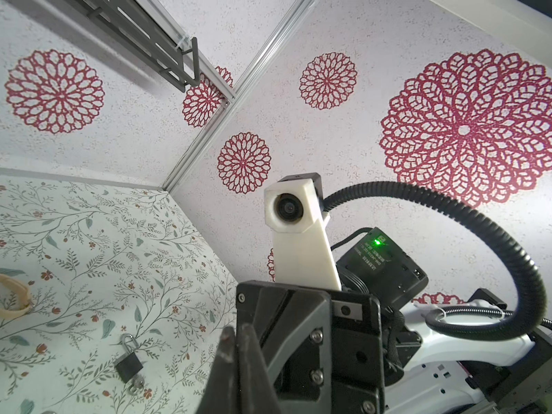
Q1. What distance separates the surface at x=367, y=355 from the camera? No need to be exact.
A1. 16cm

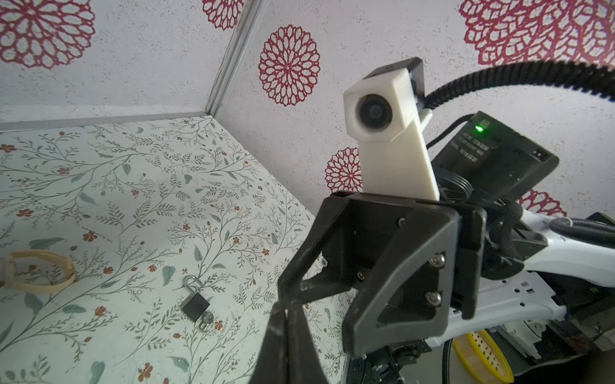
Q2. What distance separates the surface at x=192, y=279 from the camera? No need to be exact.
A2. 38cm

